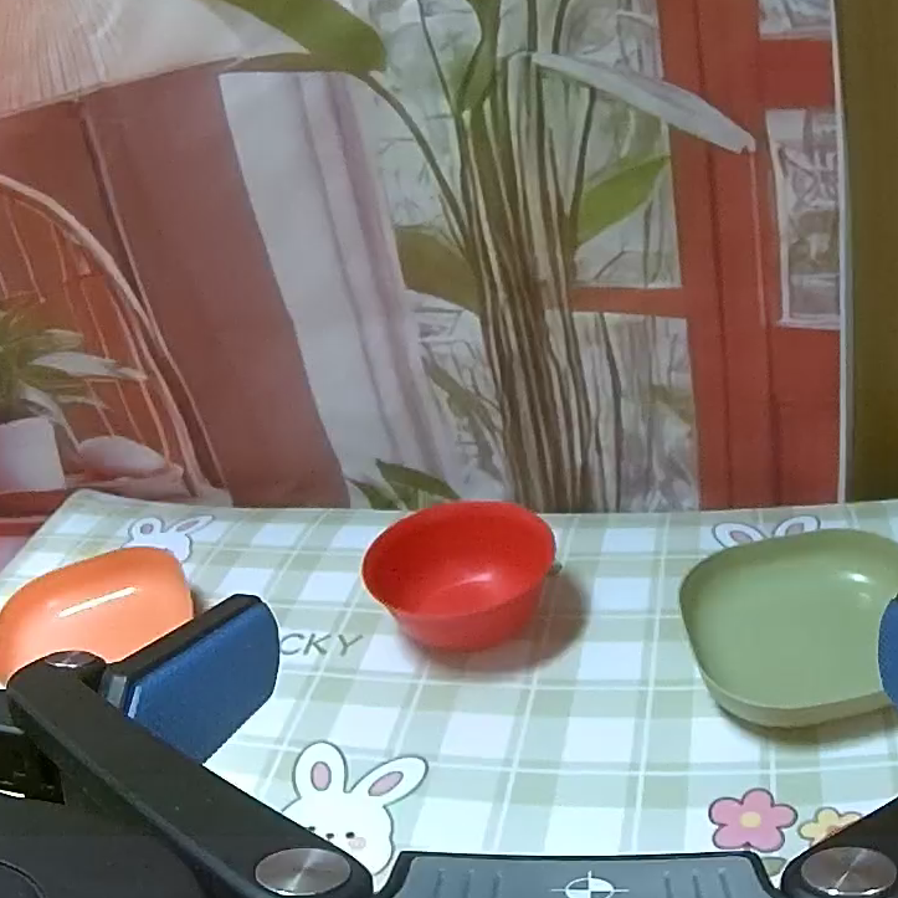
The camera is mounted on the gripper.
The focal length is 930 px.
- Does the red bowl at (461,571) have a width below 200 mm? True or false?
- True.
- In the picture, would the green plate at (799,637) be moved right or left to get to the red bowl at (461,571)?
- Left.
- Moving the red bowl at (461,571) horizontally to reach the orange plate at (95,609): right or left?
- Left.
